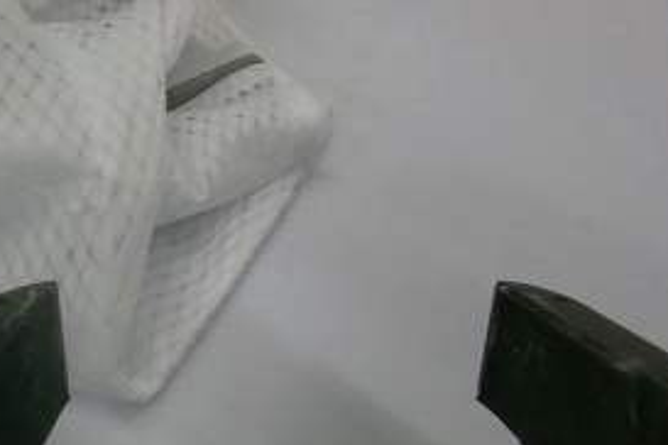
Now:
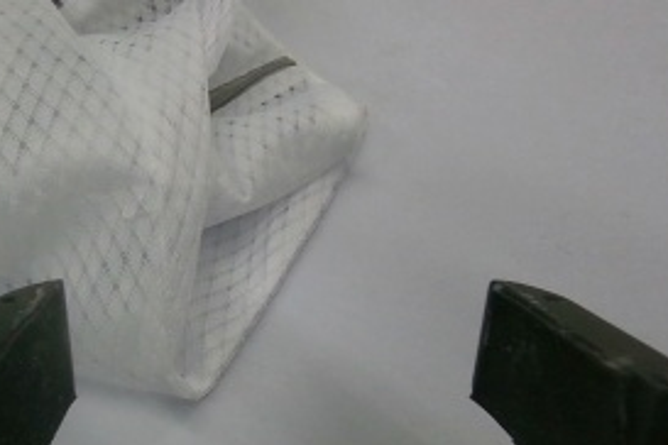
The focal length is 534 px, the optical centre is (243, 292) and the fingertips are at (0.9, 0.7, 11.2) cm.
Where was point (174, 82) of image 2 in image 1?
[129, 74]
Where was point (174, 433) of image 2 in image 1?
[119, 437]
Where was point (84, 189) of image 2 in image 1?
[28, 181]
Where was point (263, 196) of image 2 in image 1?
[219, 195]
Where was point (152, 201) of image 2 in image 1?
[99, 196]
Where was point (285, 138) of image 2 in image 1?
[244, 135]
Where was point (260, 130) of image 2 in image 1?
[220, 127]
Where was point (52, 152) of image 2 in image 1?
out of view
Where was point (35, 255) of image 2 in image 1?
out of view
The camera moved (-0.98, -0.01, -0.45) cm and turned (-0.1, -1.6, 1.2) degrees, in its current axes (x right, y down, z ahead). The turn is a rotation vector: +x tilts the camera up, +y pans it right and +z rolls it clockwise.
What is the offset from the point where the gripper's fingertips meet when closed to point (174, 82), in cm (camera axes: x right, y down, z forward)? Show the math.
Match in image 1: (129, 74)
Lens distortion: small
Without the rotation = (129, 74) rotated by (0.1, 1.6, -1.2) degrees = (140, 76)
Disparity in x = 140 - 174 = -34 px
Pixels from centre = 140 - 243 = -103 px
Depth = (focal length * move right - pixels from centre * move ahead) / disparity = (534 * (-0.98) - (-103) * (-0.45)) / (-34) = (-523.32 - 46.35) / (-34) = -569.67 / (-34) = 16.8 cm
Right of the camera = (x - centre x) * depth / focal length = (174 - 243) * 16.8 / 534 = -2.2 cm
Down from the camera = (y - centre y) * depth / focal length = (82 - 292) * 16.8 / 534 = -6.6 cm
Offset = (right, down, depth) - fingertips = (-2.2, -6.6, 16.8) - (0.9, 0.7, 11.2) = (-3.1, -7.3, 5.6) cm
Would the fingertips close on that exact spot? no
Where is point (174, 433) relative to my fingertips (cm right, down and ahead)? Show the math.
Match in image 1: (119, 437)
Lens distortion: small
Without the rotation = (119, 437) rotated by (0.1, 1.6, -1.2) degrees = (138, 438)
Disparity in x = 138 - 174 = -36 px
Pixels from centre = 138 - 243 = -105 px
Depth = (focal length * move right - pixels from centre * move ahead) / disparity = (534 * (-0.98) - (-105) * (-0.45)) / (-36) = (-523.32 - 47.25) / (-36) = -570.57 / (-36) = 15.8 cm
Right of the camera = (x - centre x) * depth / focal length = (174 - 243) * 15.8 / 534 = -2.0 cm
Down from the camera = (y - centre y) * depth / focal length = (433 - 292) * 15.8 / 534 = 4.2 cm
Offset = (right, down, depth) - fingertips = (-2.0, 4.2, 15.8) - (0.9, 0.7, 11.2) = (-2.9, 3.5, 4.6) cm
Would the fingertips close on that exact spot? no
